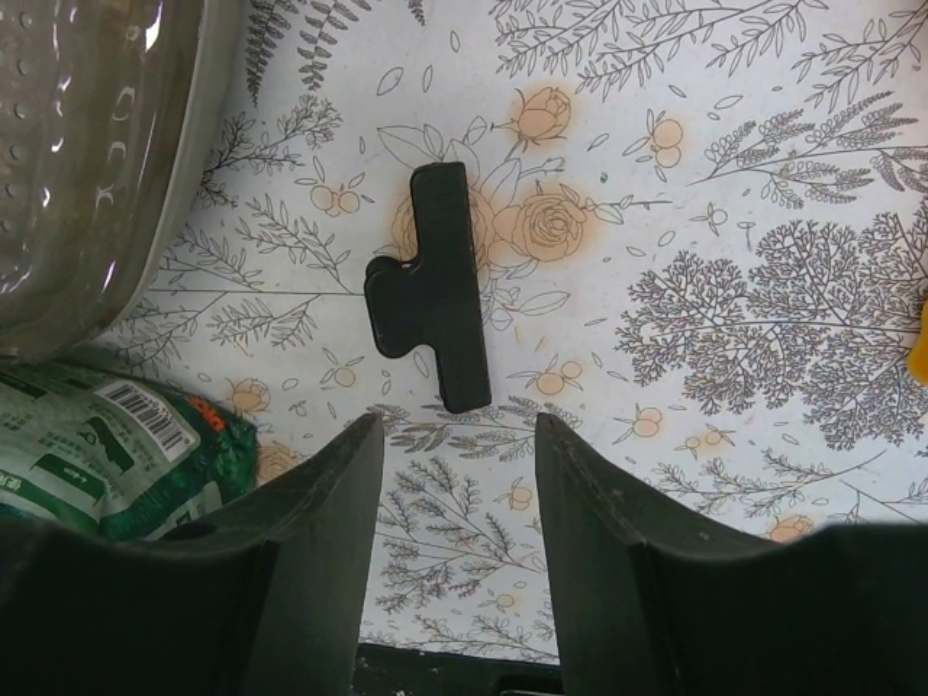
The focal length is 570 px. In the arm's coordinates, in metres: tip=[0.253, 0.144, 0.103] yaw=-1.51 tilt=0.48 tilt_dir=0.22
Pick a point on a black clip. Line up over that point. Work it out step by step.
Black clip: at (435, 283)
Going straight down, the gripper lands at: (479, 319)
Gap right in the image: about -0.016 m
Gap up in the image: about 0.016 m
Image right, in the arm's axes = (cos(yaw), sin(yaw)) = (cos(-1.51), sin(-1.51)) = (0.061, -0.998)
Image up, in the arm's axes = (-sin(yaw), cos(yaw)) = (0.998, 0.061)
Move = gap right * image right + gap up * image up = -0.016 * (0.061, -0.998) + 0.016 * (0.998, 0.061) = (0.015, 0.017) m
Goal = tip + move = (0.253, 0.144) + (0.015, 0.017) = (0.268, 0.161) m
Distance to move = sqrt(0.015^2 + 0.017^2) = 0.023 m
Already lined up (within 0.02 m)? 0.023 >= 0.02, so no
